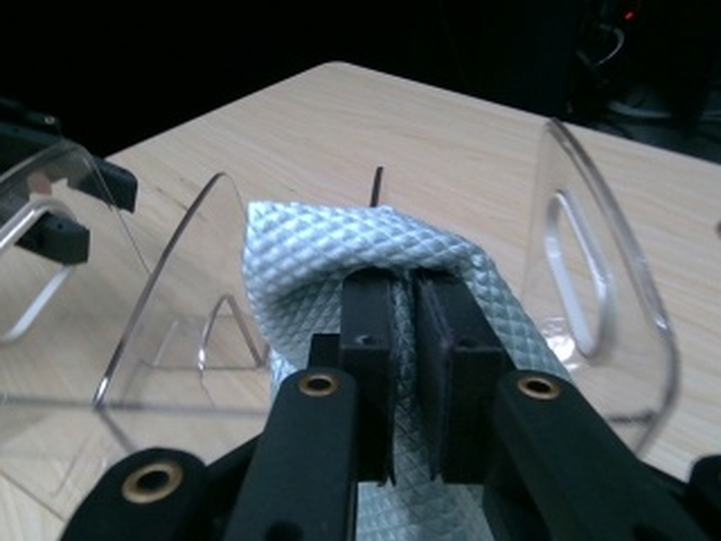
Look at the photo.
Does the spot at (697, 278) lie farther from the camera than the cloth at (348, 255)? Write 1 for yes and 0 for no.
1

